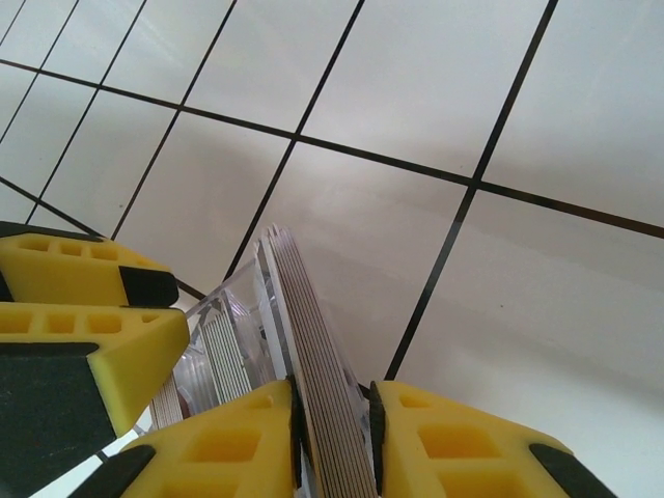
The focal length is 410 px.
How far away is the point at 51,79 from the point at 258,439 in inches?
16.12

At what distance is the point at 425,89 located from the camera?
0.649 feet

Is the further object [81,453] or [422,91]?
[422,91]

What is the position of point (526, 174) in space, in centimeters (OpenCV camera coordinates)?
(8.0, -3.2, 16.8)

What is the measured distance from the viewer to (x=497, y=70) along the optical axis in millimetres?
185

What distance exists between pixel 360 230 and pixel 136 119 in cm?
19.7

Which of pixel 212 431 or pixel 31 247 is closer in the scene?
pixel 212 431

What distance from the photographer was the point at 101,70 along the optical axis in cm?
32.4

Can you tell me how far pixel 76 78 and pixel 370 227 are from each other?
30.3cm

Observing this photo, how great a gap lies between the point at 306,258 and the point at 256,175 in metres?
0.061

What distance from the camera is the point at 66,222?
28.9 centimetres

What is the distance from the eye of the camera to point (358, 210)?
7.71 inches

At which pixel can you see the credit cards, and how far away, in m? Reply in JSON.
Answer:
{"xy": [322, 384], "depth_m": 0.085}

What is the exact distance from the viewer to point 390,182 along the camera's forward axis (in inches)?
7.58

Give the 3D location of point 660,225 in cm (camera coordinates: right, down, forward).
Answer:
(11.7, -1.0, 14.4)

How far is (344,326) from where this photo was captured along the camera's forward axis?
183mm

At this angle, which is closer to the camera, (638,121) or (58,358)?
(58,358)

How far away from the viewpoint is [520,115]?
0.576 feet
